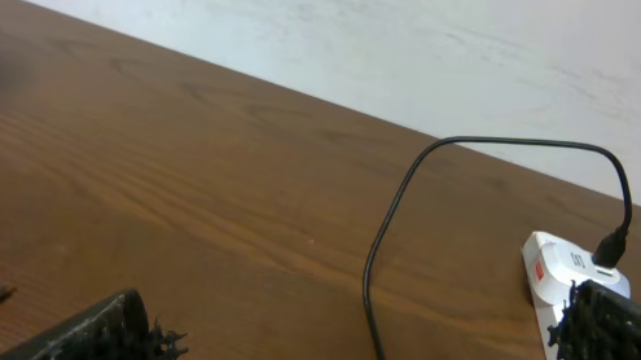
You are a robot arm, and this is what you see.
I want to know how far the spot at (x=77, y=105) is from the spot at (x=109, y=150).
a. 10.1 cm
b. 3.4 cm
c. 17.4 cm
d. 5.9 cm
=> a. 10.1 cm
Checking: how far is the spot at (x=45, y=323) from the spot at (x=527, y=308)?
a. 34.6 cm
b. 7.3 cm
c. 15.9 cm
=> a. 34.6 cm
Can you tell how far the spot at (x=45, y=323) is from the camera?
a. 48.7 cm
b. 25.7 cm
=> b. 25.7 cm
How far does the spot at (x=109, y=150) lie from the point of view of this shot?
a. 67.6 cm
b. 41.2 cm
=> b. 41.2 cm
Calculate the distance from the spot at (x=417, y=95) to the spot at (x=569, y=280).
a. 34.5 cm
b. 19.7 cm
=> a. 34.5 cm
